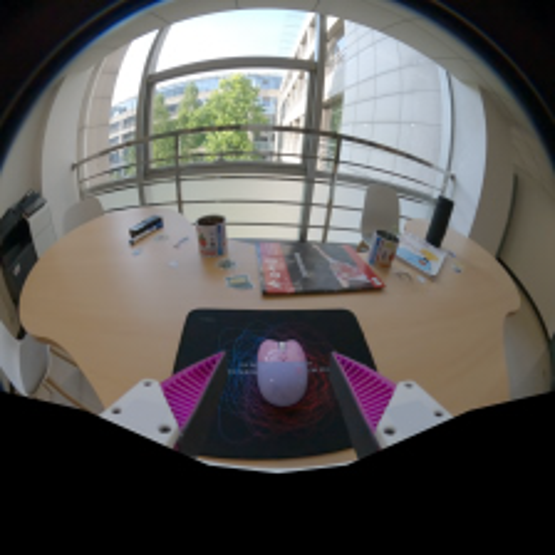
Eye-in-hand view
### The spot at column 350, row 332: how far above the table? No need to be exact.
around 0 cm

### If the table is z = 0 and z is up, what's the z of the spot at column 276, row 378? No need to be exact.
around 4 cm

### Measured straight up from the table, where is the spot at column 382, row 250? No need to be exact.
around 5 cm

